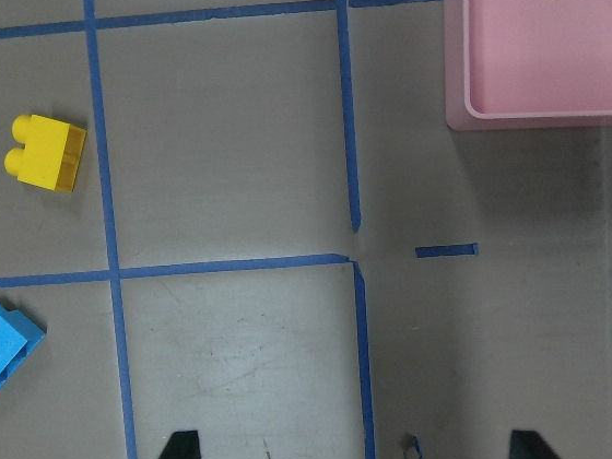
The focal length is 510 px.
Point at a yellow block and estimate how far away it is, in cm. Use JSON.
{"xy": [47, 162], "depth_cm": 46.1}
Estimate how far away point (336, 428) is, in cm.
50.5
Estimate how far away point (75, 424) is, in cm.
51.1
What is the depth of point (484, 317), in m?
0.493
